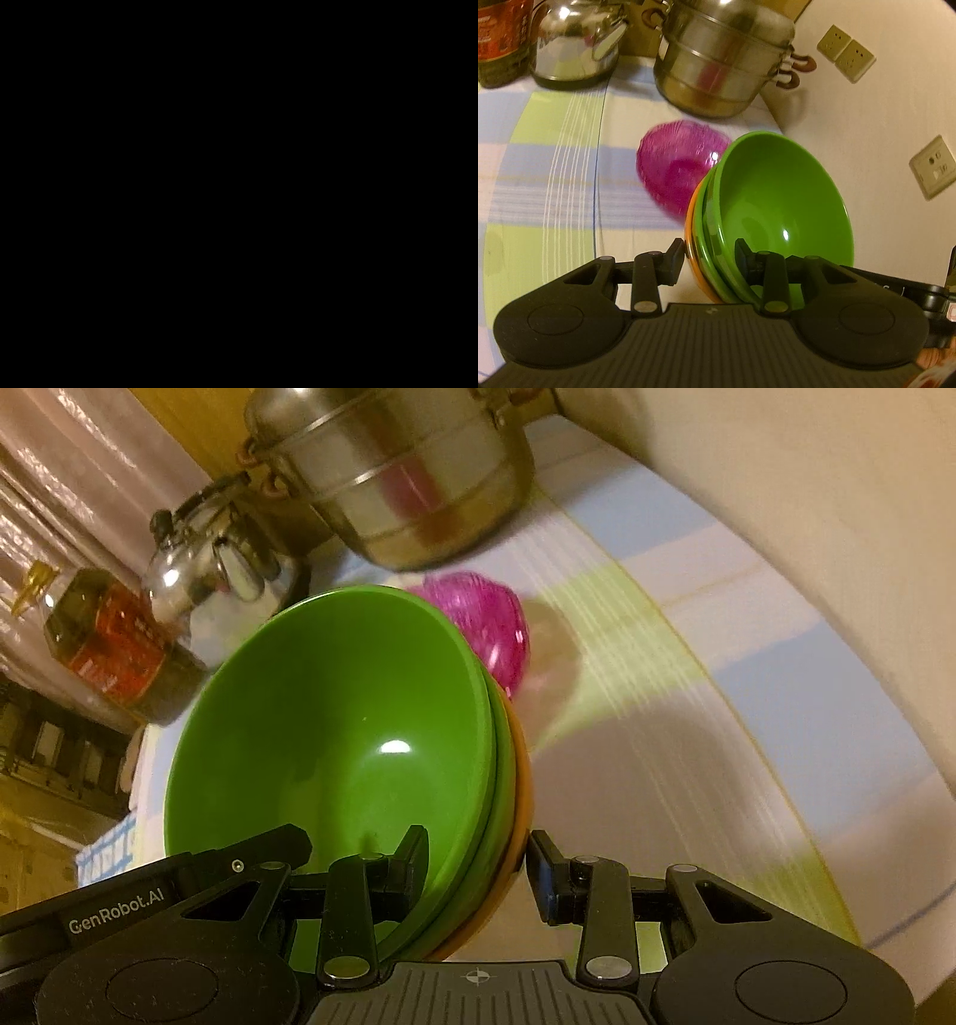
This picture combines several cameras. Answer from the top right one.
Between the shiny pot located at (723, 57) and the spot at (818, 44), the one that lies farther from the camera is the spot at (818, 44).
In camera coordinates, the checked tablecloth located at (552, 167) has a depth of 290 mm.
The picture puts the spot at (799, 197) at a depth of 212 mm.
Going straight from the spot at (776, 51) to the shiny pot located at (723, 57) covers 106 mm.
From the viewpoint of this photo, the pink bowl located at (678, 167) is 376 mm away.
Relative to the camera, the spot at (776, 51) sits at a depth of 357 mm.
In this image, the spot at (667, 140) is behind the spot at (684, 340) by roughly 321 mm.
